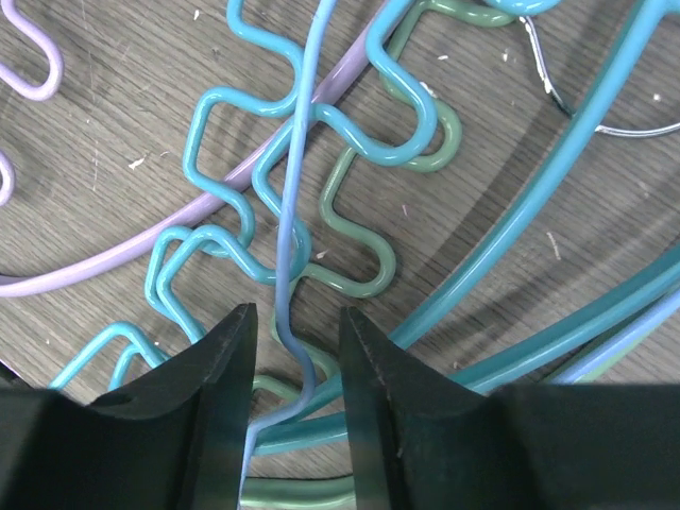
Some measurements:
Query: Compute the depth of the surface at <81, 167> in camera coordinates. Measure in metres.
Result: approx. 0.174 metres
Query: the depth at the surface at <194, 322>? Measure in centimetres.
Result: approx. 15.6 centimetres
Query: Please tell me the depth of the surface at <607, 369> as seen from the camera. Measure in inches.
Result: approx. 5.8 inches
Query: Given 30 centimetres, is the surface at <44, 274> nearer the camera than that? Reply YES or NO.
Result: YES
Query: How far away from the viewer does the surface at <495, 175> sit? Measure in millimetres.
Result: approx. 152 millimetres
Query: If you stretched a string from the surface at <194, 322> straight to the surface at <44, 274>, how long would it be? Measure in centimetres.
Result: approx. 7.5 centimetres
